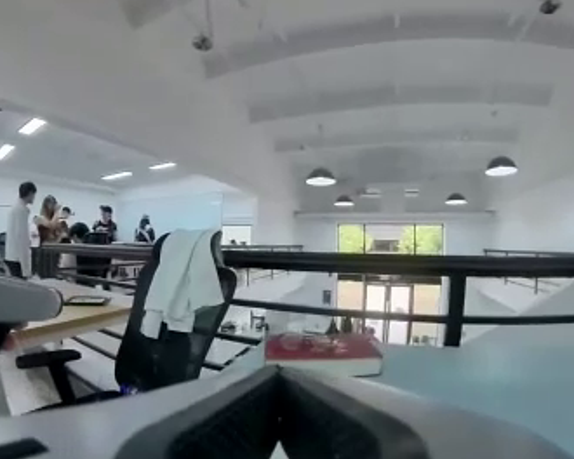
State how much farther from the camera point (454, 56) is than point (93, 127). (in m) Answer: 0.53
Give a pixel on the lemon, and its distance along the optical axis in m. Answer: no lemon in this image
Give a pixel on a red book, and its distance along the optical axis in m. Answer: (324, 350), 0.58 m
